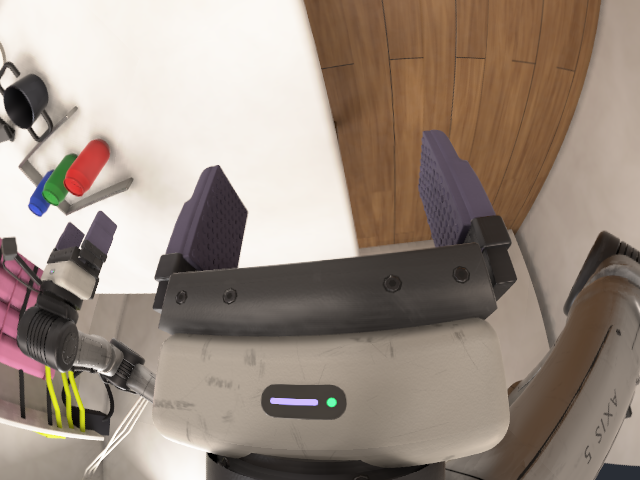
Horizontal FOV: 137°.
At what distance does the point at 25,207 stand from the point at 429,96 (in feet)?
5.04

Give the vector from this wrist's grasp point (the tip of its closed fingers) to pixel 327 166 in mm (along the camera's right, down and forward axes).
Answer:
(10, -85, 289)

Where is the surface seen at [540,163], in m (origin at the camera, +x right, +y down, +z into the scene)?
(1.338, -0.464, 1.193)

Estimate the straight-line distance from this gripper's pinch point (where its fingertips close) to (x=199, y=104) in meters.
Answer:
0.29

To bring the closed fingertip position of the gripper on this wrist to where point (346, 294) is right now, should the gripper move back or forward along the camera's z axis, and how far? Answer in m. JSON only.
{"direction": "back", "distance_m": 0.064}

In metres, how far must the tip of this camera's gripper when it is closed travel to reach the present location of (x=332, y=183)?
0.33

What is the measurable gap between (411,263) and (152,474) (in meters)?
2.53

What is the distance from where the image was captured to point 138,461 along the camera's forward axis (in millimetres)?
1275

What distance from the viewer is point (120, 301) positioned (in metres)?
2.12

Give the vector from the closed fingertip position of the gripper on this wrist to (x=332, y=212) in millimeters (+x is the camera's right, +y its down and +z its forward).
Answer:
(22, -21, 385)

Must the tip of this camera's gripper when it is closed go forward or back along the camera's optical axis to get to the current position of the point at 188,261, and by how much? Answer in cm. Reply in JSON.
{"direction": "back", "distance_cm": 3.3}

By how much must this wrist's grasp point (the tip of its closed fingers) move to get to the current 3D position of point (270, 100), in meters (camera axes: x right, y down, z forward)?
(-0.067, -0.152, 0.189)

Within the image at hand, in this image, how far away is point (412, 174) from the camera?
135.8 centimetres

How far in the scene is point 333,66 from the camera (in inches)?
34.84

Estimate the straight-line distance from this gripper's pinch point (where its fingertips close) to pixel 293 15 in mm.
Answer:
238

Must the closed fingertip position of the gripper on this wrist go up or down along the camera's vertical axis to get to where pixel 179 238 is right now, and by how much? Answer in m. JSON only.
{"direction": "down", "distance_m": 0.031}

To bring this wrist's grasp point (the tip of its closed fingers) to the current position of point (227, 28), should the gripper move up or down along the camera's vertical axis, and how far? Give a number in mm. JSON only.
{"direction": "up", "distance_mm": 211}

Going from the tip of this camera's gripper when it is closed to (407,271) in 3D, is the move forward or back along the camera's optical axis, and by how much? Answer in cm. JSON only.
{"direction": "back", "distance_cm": 6.4}

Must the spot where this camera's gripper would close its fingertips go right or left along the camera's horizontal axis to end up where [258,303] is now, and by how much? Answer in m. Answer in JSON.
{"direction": "left", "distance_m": 0.018}

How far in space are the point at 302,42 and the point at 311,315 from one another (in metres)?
0.31
